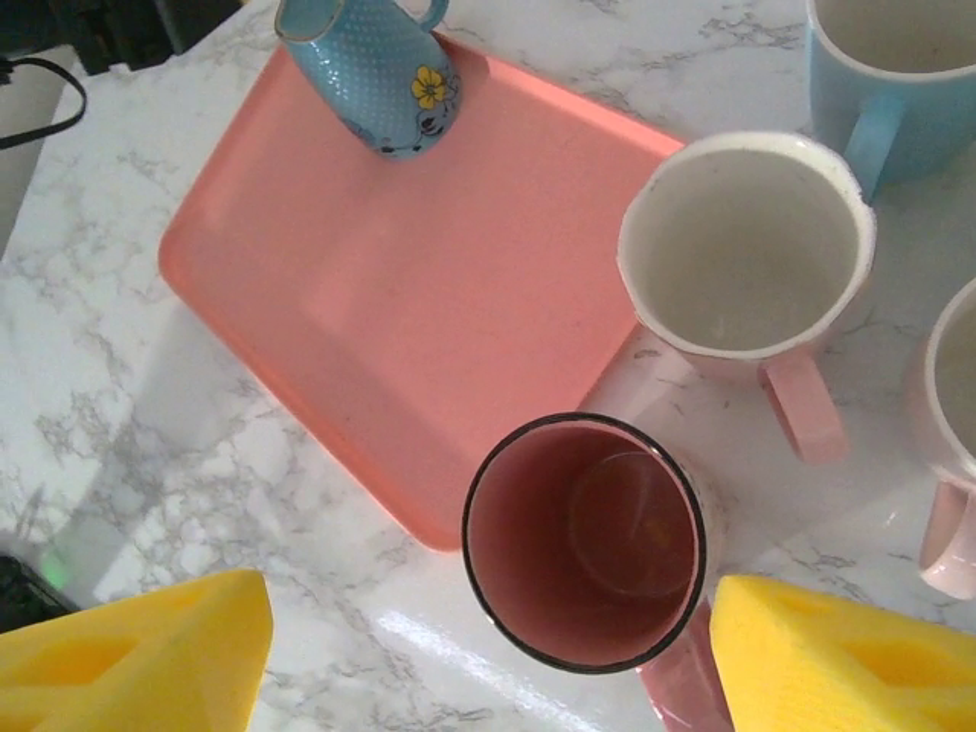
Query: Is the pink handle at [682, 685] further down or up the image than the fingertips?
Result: In the image, the pink handle at [682, 685] appears further down.
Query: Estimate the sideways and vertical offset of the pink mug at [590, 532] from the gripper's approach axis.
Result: In gripper coordinates, pointing the fingers straight at the pink mug at [590, 532] calls for a shift of 51 mm to the right and 135 mm down.
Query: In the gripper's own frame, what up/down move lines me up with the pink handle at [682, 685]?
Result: The gripper's vertical error to the pink handle at [682, 685], expressed in its own frame, is 100 mm down.
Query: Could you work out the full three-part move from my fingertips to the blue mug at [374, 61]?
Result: To bring the fingertips to the blue mug at [374, 61], the gripper must move 70 mm to the left, 91 mm up and 318 mm forward.
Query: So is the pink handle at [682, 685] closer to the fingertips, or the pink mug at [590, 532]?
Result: Of the pink handle at [682, 685] and the pink mug at [590, 532], the one the claw is nearest to is the pink handle.
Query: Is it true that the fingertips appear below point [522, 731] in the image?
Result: No.
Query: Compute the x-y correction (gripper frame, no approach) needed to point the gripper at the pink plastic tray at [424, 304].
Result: The sideways and vertical offset from the gripper's axis to the pink plastic tray at [424, 304] is 44 mm to the left and 51 mm down.
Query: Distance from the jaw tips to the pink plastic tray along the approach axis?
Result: To be level with the pink plastic tray, the gripper must still advance 300 mm.
